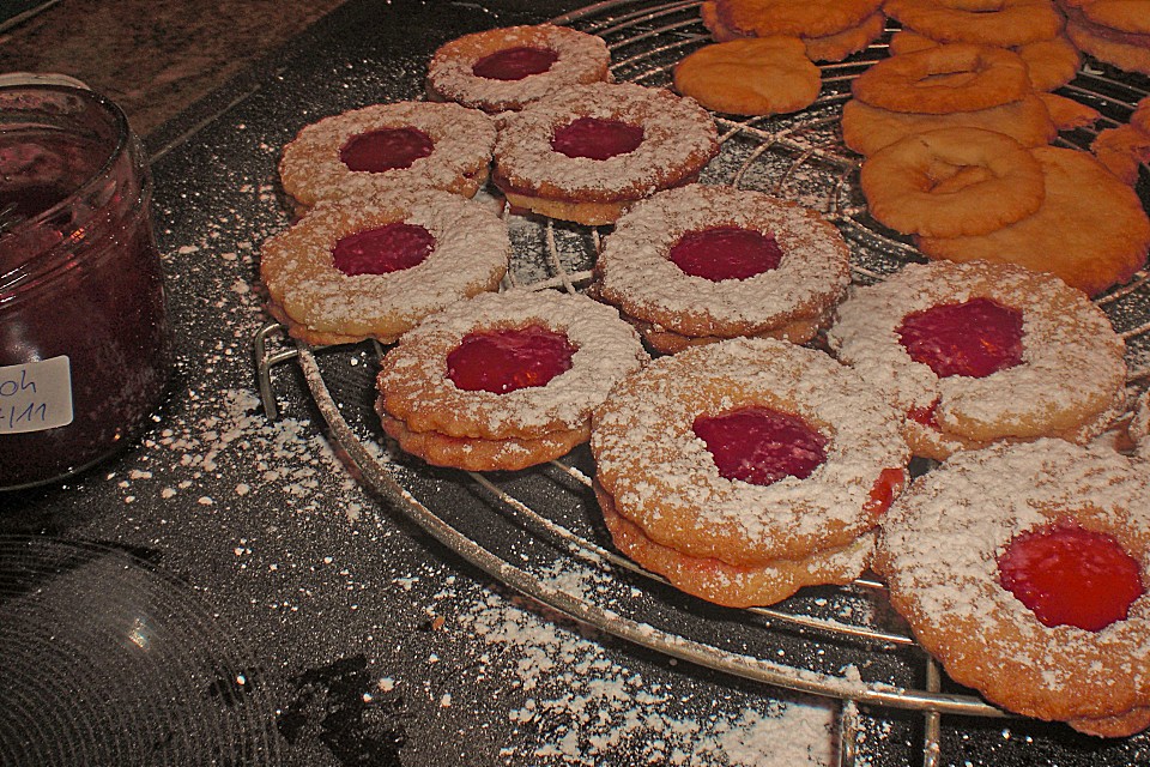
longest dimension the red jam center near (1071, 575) 0.9 inches.
